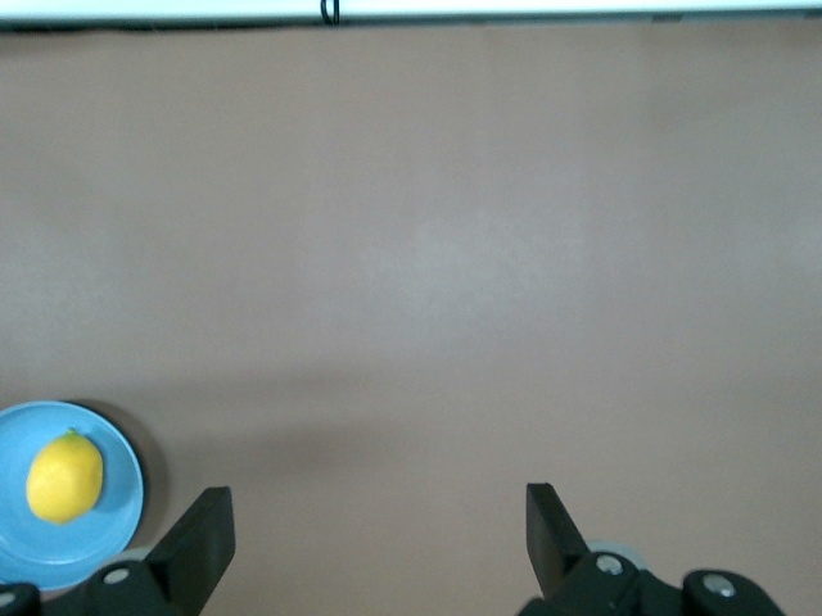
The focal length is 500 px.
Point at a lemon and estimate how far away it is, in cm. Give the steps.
Location: (64, 484)
Opposite edges: (43, 448), (85, 511)
Span in the image = √((85 − 43)² + (511 − 448)²) = 76 px
True span ≈ 7.6 cm
Distance from the camera = focal length × true span / span in the image = 500 × 7.6 / 76 = 50.0 cm
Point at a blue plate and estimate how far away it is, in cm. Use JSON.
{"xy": [46, 555], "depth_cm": 53.5}
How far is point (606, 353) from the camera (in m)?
0.58
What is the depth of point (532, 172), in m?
0.58
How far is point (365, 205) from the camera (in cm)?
56.9
